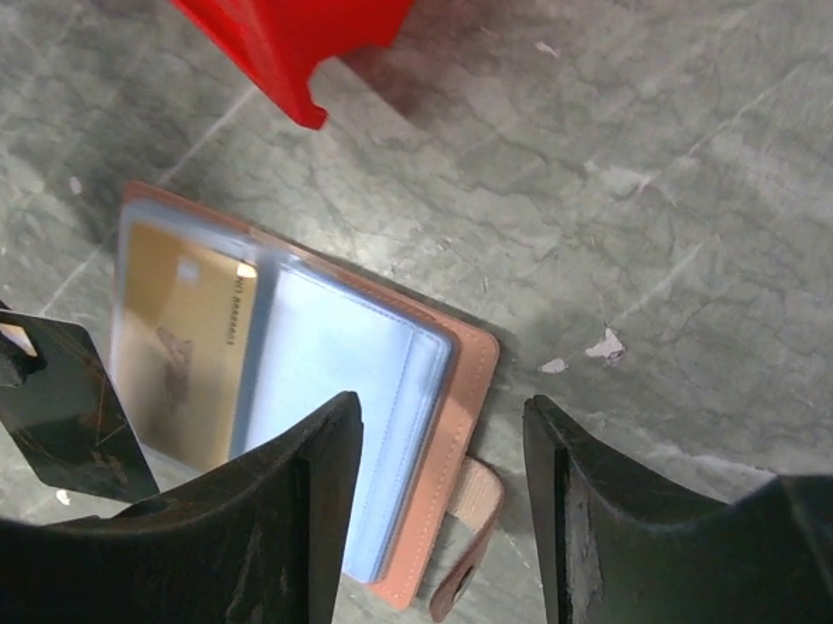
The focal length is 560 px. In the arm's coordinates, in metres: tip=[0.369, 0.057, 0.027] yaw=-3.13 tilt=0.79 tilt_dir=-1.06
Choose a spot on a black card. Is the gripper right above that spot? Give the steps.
Black card: pixel (64, 418)
Going straight down, the gripper lands at: (476, 382)
Error right in the image ≈ -0.125 m
Error up in the image ≈ -0.018 m
Image right, in the arm's axes = (cos(yaw), sin(yaw)) = (cos(-3.13), sin(-3.13)) = (-1.000, -0.012)
Image up, in the arm's axes = (-sin(yaw), cos(yaw)) = (0.012, -1.000)
Move = error right · image right + error up · image up = -0.125 · (-1.000, -0.012) + (-0.018) · (0.012, -1.000) = (0.125, 0.019) m
New position = tip + move = (0.369, 0.057) + (0.125, 0.019) = (0.494, 0.076) m
Length of the move = √(0.125² + 0.019²) = 0.126 m
Lined up (within 0.02 m)? 0.126 ≥ 0.02, so no
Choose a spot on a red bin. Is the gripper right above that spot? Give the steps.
Red bin: pixel (277, 41)
Going straight down, the gripper lands at: (476, 382)
Error right in the image ≈ -0.028 m
Error up in the image ≈ 0.084 m
Image right, in the arm's axes = (cos(yaw), sin(yaw)) = (cos(-3.13), sin(-3.13)) = (-1.000, -0.012)
Image up, in the arm's axes = (-sin(yaw), cos(yaw)) = (0.012, -1.000)
Move = error right · image right + error up · image up = -0.028 · (-1.000, -0.012) + 0.084 · (0.012, -1.000) = (0.029, -0.084) m
New position = tip + move = (0.369, 0.057) + (0.029, -0.084) = (0.398, -0.027) m
Length of the move = √(0.029² + (-0.084)²) = 0.089 m
Lined up (within 0.02 m)? 0.089 ≥ 0.02, so no
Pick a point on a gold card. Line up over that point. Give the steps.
Gold card: pixel (190, 293)
Going straight down, the gripper lands at: (476, 382)
Error right in the image ≈ -0.104 m
Error up in the image ≈ 0.021 m
Image right, in the arm's axes = (cos(yaw), sin(yaw)) = (cos(-3.13), sin(-3.13)) = (-1.000, -0.012)
Image up, in the arm's axes = (-sin(yaw), cos(yaw)) = (0.012, -1.000)
Move = error right · image right + error up · image up = -0.104 · (-1.000, -0.012) + 0.021 · (0.012, -1.000) = (0.104, -0.020) m
New position = tip + move = (0.369, 0.057) + (0.104, -0.020) = (0.473, 0.037) m
Length of the move = √(0.104² + (-0.020)²) = 0.106 m
Lined up already (within 0.02 m)? 0.106 ≥ 0.02, so no
